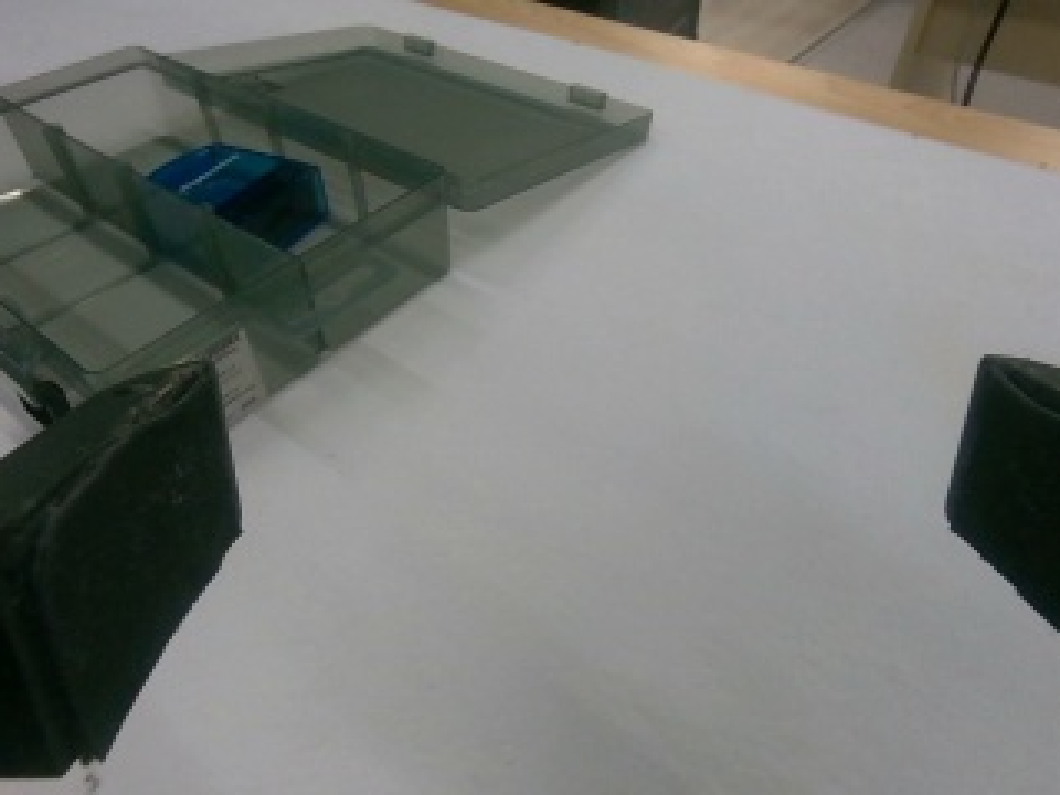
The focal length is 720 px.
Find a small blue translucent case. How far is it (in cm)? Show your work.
Pixel: (263, 190)
Edges: (190, 153), (323, 219)
Size in the image = √((323 - 190)² + (219 - 153)²) = 148 px
Actual size ≈ 6.0 cm
Depth = focal length · actual size / size in the image = 720 · 6.0 / 148 = 29.2 cm
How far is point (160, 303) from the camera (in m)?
0.259
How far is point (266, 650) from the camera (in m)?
0.168
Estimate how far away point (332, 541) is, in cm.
19.0
